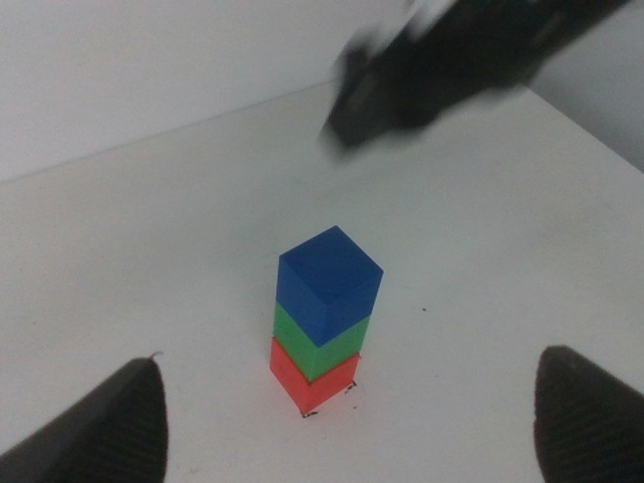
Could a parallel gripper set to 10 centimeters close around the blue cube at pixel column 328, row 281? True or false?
True
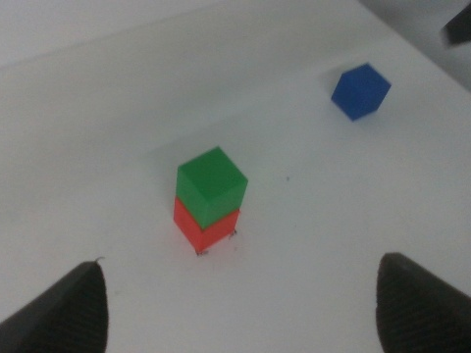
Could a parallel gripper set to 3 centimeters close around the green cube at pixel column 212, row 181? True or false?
False
